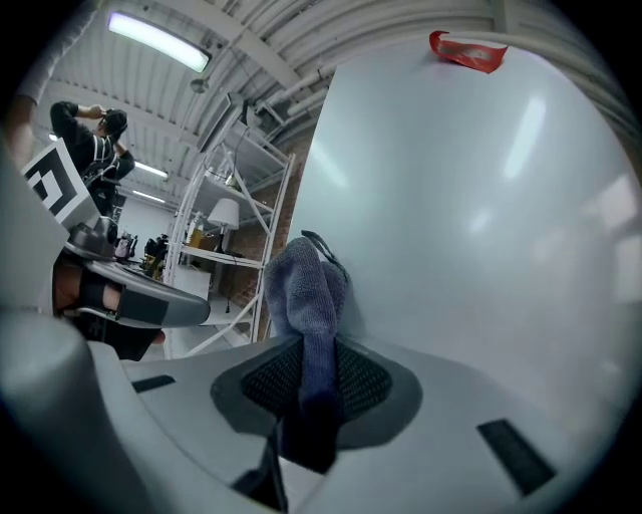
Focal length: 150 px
The cloth at x=307, y=292 lies at roughly 99 mm from the camera.
The straight-line distance between the spot at x=256, y=184 and the cloth at x=307, y=292 is 1718 mm.
Of the spot at x=218, y=161 and the spot at x=274, y=158, the one in front from the camera's view is the spot at x=218, y=161.
The spot at x=444, y=329 has a depth from the camera of 75 mm.
The distance from the spot at x=312, y=204 to the spot at x=293, y=195 is 1136 mm.
The camera depth at the spot at x=312, y=204 is 157 mm.
Comparing how far the spot at x=297, y=173 and the spot at x=256, y=184 are from the camera, the nearer is the spot at x=297, y=173.
Relative to the camera, the spot at x=293, y=195 sits at a depth of 1172 mm.
